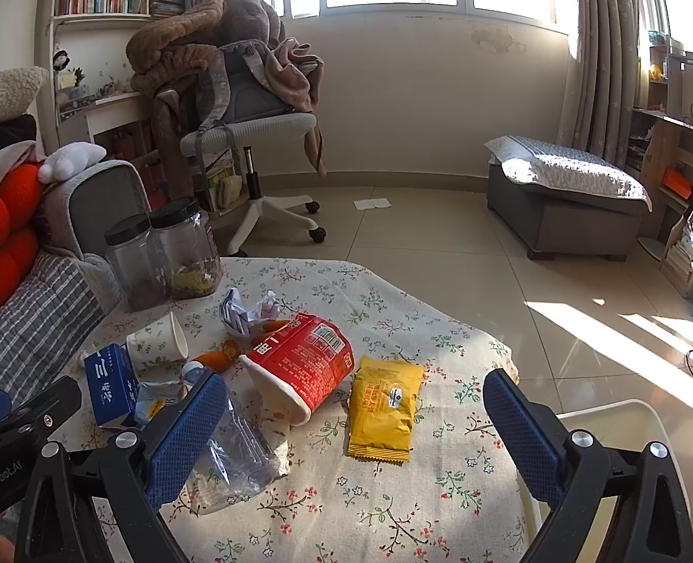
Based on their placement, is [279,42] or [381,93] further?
[381,93]

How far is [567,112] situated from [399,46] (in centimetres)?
94.3

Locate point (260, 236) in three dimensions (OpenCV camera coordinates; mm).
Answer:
(-370, -195, 1320)

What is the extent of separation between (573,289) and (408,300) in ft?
2.463

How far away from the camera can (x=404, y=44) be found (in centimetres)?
131.8

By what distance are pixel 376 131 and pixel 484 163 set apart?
0.637 meters

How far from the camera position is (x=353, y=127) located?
165.6 cm

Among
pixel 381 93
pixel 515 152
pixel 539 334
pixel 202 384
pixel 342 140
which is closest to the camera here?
pixel 202 384

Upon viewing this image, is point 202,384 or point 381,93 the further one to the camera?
point 381,93

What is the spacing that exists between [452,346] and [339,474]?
0.706 ft

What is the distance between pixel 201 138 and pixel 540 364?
1.144 metres

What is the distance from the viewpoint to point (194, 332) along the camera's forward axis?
1.456 ft

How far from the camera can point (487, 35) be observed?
3.843 feet

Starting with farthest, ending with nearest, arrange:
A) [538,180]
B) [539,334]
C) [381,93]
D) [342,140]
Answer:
[342,140]
[381,93]
[538,180]
[539,334]

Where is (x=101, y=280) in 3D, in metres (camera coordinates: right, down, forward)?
(-0.472, -0.005, 0.475)

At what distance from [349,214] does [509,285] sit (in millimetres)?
807

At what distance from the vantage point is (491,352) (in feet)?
1.220

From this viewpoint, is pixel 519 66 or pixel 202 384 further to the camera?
pixel 519 66

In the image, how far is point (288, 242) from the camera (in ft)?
4.119

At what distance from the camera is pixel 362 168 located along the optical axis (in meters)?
1.784

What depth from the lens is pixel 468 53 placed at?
1.265m

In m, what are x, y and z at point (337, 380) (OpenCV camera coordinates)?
(-0.009, 0.097, 0.299)

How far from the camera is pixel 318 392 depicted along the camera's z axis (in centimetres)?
26.9
